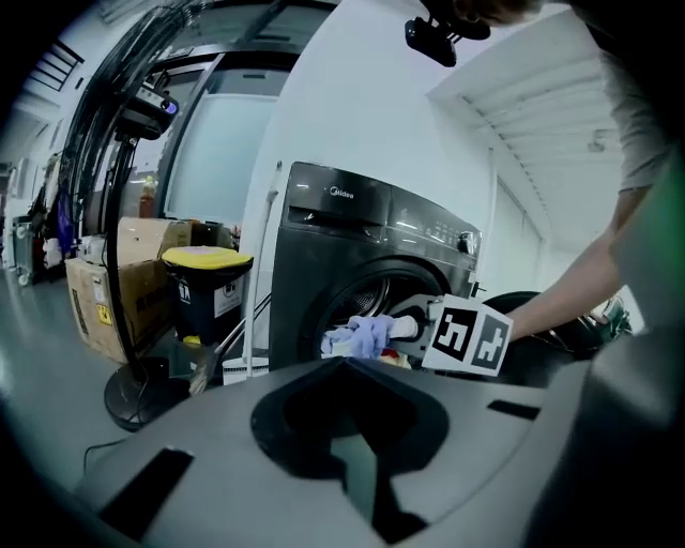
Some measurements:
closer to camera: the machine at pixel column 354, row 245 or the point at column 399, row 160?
the machine at pixel column 354, row 245
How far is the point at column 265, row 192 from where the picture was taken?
34.6 in
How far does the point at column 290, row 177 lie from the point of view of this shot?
10.7 in
